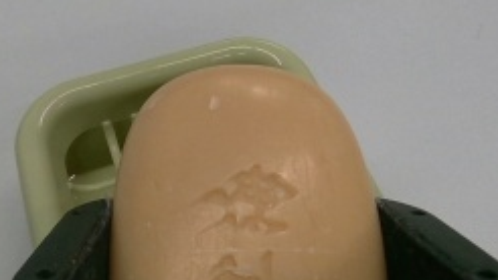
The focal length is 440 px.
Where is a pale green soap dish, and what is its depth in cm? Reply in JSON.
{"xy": [75, 124], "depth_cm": 12.5}
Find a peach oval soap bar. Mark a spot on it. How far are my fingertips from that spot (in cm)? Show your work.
Where the fingertips would meet: pixel (234, 234), depth ~ 11.4 cm
Peach oval soap bar: pixel (247, 276), depth ~ 7.4 cm
Ahead = object depth - fingertip depth = 7.4 - 11.4 = -4.0 cm
Right of the fingertips ~ -0.1 cm
Down from the fingertips ~ 0.5 cm
Straight-line distance = sqrt(ahead**2 + right**2 + down**2) = sqrt((-4.0)**2 + (-0.1)**2 + 0.5**2) = 4.0 cm
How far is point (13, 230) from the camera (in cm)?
13.8
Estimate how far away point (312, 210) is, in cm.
7.9
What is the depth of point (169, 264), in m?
0.076
